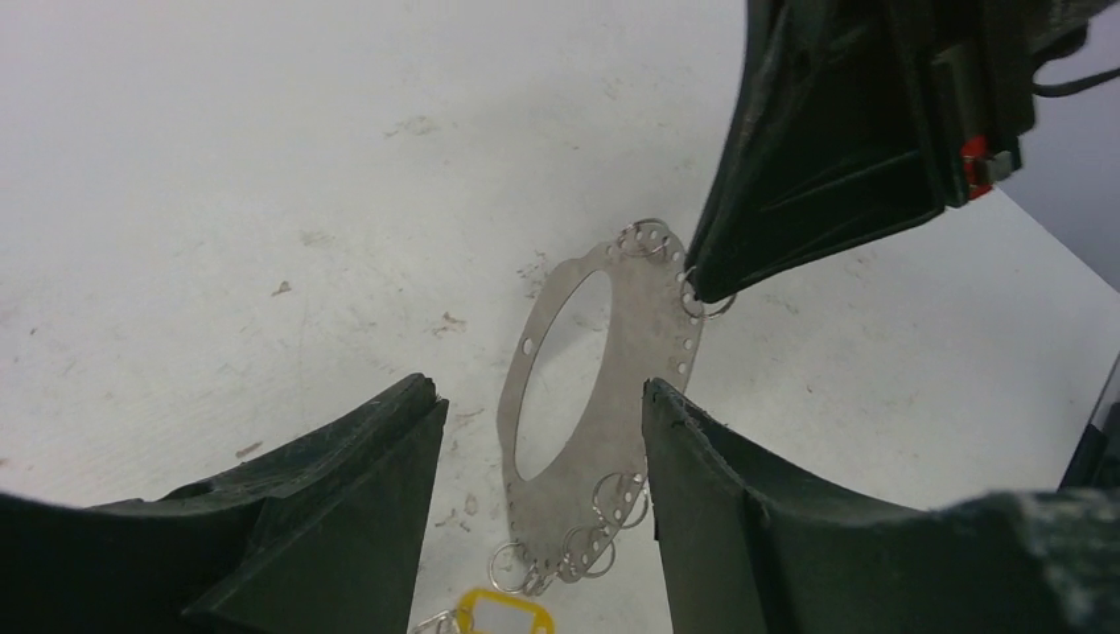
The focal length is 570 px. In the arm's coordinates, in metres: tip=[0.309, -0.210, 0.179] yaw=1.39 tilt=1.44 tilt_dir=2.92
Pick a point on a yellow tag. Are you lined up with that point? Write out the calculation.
Yellow tag: at (503, 608)
Where the gripper would land if lowered straight down: (448, 523)
Gap right in the picture ≈ 0.031 m
Gap up in the picture ≈ -0.037 m
Picture right, in the arm's axes = (cos(yaw), sin(yaw)) = (cos(1.39), sin(1.39)) = (0.180, 0.984)
Picture up, in the arm's axes = (-sin(yaw), cos(yaw)) = (-0.984, 0.180)
Move = gap right * picture right + gap up * picture up = 0.031 * (0.180, 0.984) + (-0.037) * (-0.984, 0.180) = (0.042, 0.024) m
New position = tip + move = (0.309, -0.210) + (0.042, 0.024) = (0.351, -0.186) m
Distance to move = sqrt(0.042^2 + 0.024^2) = 0.048 m
Lined up (within 0.02 m)? 0.048 >= 0.02, so no
